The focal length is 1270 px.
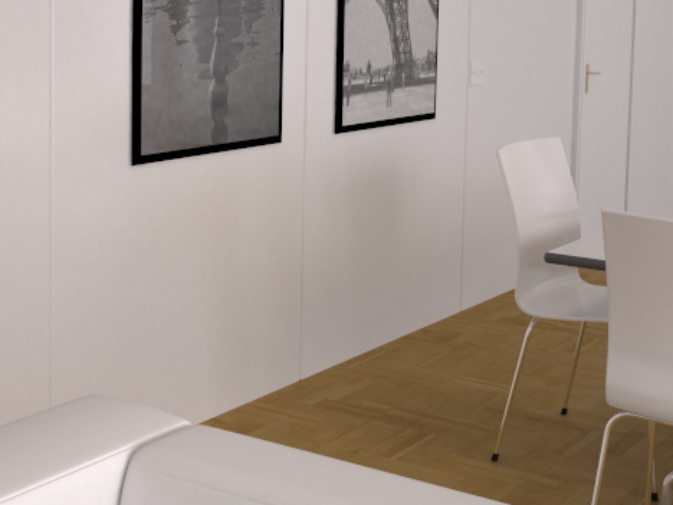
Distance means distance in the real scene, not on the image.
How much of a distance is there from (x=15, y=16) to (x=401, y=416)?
6.28 feet

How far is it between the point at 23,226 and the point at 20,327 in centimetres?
27

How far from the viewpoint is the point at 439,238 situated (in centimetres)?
551

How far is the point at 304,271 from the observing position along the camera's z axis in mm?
4619

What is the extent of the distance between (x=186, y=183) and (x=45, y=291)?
26.2 inches

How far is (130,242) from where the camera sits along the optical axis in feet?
12.4

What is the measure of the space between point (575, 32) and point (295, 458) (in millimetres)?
5815

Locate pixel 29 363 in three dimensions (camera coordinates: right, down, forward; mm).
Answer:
(-837, 304, 3469)

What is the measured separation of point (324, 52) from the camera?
455 cm

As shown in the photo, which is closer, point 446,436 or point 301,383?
point 446,436

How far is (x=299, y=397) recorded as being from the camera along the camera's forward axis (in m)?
4.49

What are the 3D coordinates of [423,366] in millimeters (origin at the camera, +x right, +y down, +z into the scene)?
(320, 420, 4929)

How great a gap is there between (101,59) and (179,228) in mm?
649

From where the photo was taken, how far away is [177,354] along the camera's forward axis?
13.2 feet

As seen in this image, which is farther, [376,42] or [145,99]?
[376,42]

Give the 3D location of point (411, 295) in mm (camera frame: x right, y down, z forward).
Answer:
(305, 172, 5356)

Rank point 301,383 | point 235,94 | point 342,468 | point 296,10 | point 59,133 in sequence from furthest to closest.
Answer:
point 301,383 → point 296,10 → point 235,94 → point 59,133 → point 342,468

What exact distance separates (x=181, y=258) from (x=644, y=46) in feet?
15.8

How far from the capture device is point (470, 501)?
1.42 meters

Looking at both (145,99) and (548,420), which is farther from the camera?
(548,420)

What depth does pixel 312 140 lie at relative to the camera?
456 centimetres

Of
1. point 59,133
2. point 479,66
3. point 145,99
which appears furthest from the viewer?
point 479,66

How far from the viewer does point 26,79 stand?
3.30m
